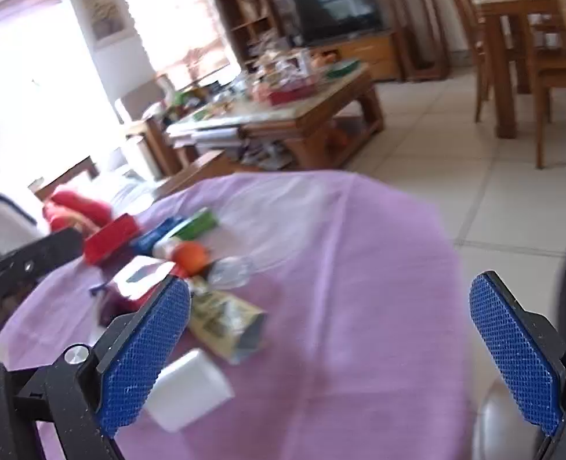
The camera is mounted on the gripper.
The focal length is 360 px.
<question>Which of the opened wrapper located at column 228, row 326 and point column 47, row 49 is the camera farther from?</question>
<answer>It's point column 47, row 49.</answer>
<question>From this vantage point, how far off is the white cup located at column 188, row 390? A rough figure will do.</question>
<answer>Estimated at 0.22 m.</answer>
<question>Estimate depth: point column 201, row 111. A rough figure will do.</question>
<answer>2.60 m or so.</answer>
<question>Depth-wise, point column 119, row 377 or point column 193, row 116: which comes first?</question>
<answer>Pretty sure it's point column 119, row 377.</answer>
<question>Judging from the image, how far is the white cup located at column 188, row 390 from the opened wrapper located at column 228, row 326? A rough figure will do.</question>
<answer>Estimated: 0.06 m.</answer>
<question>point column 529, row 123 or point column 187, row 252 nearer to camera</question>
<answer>Point column 187, row 252 is nearer the lens.</answer>
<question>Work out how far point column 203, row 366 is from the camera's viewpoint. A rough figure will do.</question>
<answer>Estimated at 0.23 m.</answer>
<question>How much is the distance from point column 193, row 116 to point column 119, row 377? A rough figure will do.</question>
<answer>They're about 2.73 m apart.</answer>
